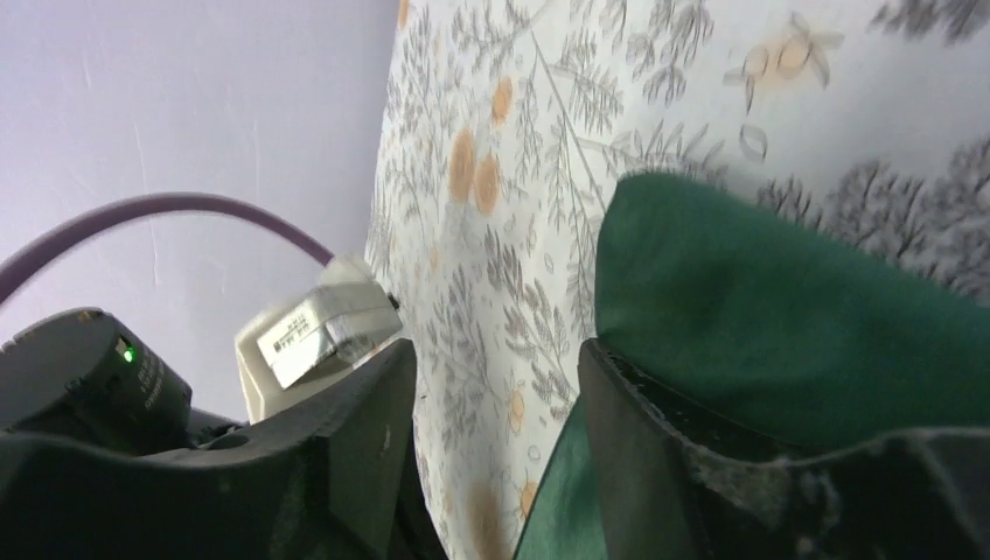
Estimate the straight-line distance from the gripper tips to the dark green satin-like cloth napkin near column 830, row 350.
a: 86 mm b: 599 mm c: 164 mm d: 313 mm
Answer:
a
